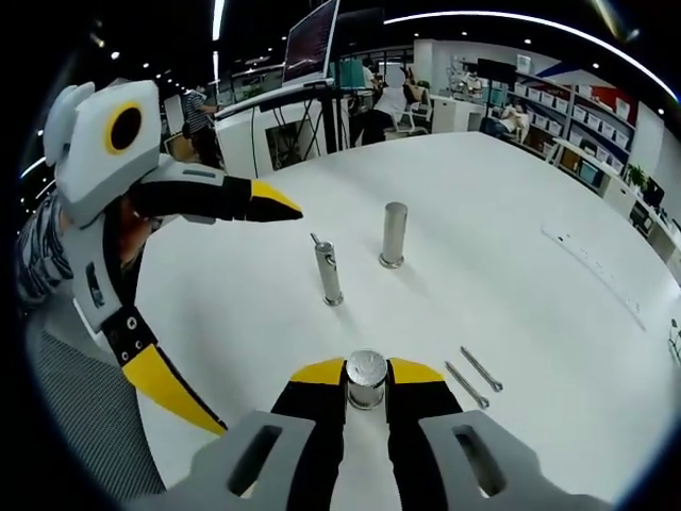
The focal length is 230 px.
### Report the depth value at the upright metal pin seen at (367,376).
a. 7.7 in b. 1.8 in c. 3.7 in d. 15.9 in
c. 3.7 in

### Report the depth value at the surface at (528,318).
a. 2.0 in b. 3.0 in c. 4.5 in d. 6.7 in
d. 6.7 in

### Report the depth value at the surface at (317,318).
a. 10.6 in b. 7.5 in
b. 7.5 in

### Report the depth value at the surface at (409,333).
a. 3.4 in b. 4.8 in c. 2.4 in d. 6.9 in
d. 6.9 in

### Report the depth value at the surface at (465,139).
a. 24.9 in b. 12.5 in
a. 24.9 in

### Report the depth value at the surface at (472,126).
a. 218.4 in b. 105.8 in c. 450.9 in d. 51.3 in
b. 105.8 in

